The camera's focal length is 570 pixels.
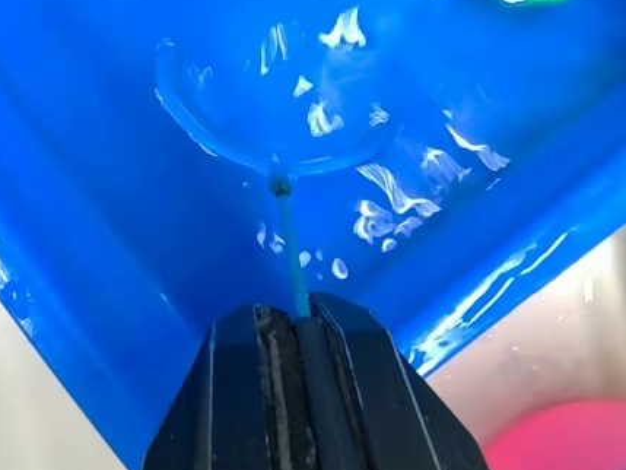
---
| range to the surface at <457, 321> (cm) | 12.1 |
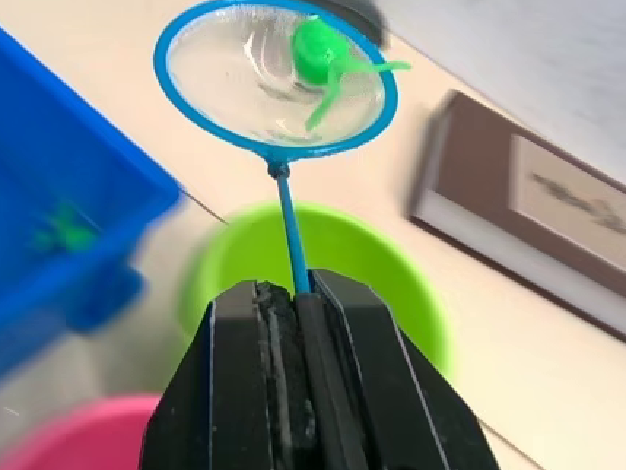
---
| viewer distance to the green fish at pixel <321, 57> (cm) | 19.1 |
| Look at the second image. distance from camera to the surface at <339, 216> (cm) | 27.3 |
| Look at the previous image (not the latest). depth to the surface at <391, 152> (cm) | 16.2 |
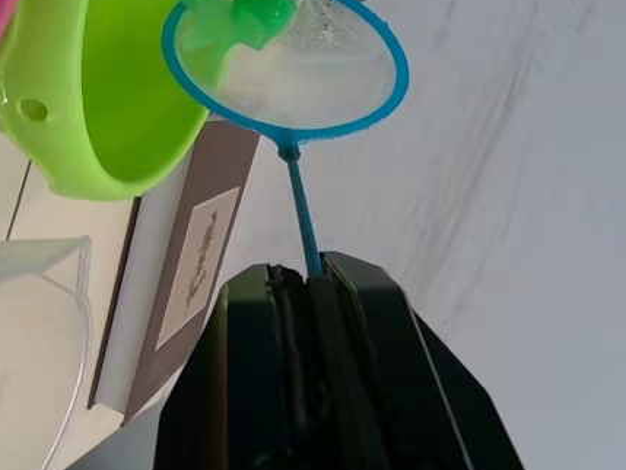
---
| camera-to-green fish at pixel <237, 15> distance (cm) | 18.1 |
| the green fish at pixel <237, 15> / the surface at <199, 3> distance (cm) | 1.3 |
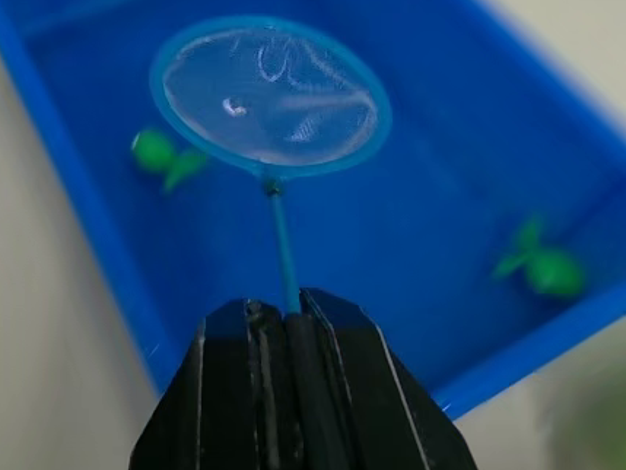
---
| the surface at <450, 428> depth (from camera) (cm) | 6.3 |
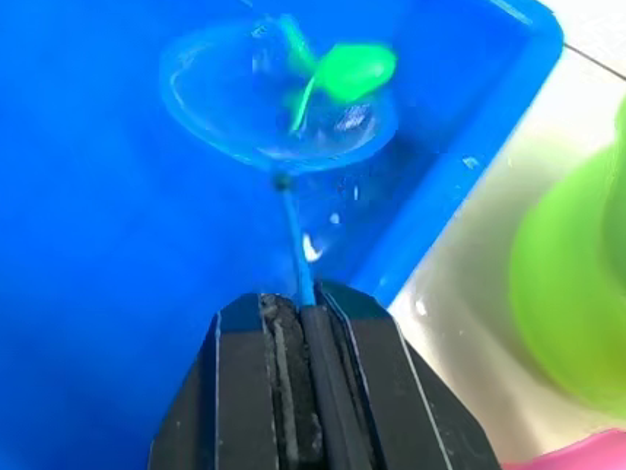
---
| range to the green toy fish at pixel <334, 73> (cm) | 17.7 |
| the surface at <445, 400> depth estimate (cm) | 6.5 |
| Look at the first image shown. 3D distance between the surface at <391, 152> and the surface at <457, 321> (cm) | 5.8 |
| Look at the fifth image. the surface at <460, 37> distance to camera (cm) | 18.5 |
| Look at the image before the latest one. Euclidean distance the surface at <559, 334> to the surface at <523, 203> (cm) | 8.5 |
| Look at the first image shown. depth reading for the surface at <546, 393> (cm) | 18.9 |
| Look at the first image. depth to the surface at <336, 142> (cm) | 16.2 |
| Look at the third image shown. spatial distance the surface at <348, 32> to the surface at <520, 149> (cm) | 50.6 |
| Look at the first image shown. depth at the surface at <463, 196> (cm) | 16.2 |
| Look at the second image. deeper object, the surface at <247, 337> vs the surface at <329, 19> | surface at <329, 19> |
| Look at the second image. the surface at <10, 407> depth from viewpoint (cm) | 22.3 |
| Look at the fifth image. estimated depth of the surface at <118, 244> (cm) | 18.3 |
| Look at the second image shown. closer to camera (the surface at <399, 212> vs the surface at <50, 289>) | surface at <50, 289> |
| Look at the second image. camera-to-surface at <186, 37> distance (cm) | 18.4 |
